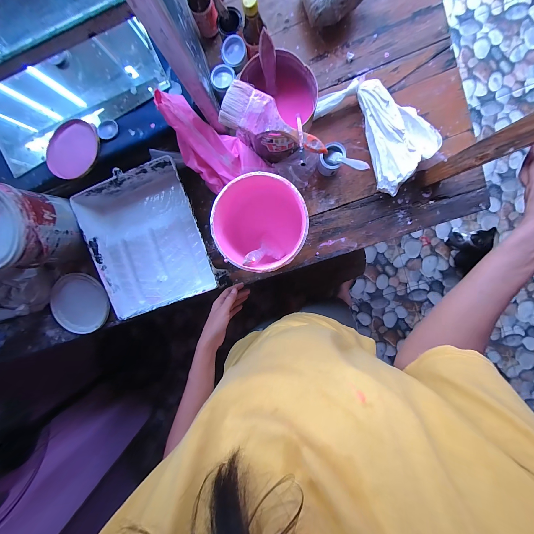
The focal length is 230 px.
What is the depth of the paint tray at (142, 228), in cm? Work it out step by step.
Endpoints: (117, 171), (164, 306)
Actual span: about 37.8 cm
Span in pixels = sqrt((164 - 117)^2 + (306 - 171)^2) = 143 px
Depth = focal length * actual span / span in pixels = 230 * 37.8 / 143 = 60.8 cm
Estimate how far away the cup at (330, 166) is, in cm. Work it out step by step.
Endpoints: (340, 143), (321, 174)
Actual span: about 8.6 cm
Span in pixels = sqrt((340 - 321)^2 + (174 - 143)^2) = 36 px
Depth = focal length * actual span / span in pixels = 230 * 8.6 / 36 = 54.9 cm
